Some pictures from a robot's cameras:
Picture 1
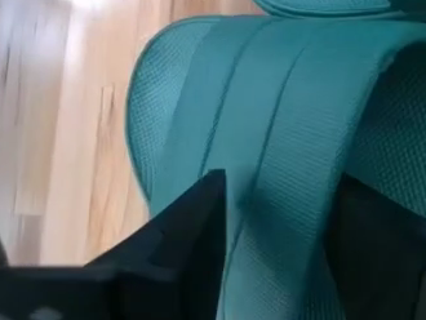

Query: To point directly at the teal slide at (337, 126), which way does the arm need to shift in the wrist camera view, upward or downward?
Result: In this camera frame, the fingers aim at the teal slide at (337, 126) once they move up.
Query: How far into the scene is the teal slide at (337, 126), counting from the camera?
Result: The estimated depth of the teal slide at (337, 126) from the camera is 0.090 meters.
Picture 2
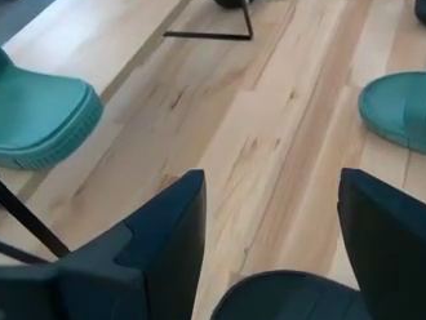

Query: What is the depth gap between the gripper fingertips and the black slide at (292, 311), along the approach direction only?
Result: The along-axis distance from the fingertips to the black slide at (292, 311) works out to 0.138 meters.
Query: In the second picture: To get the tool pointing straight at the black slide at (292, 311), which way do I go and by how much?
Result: Pointing the fingers straight at the black slide at (292, 311) calls for a shift of 0.030 meters to the right and 0.181 meters down.
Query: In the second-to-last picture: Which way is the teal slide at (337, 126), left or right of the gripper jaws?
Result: The teal slide at (337, 126) is positioned to the gripper's right.
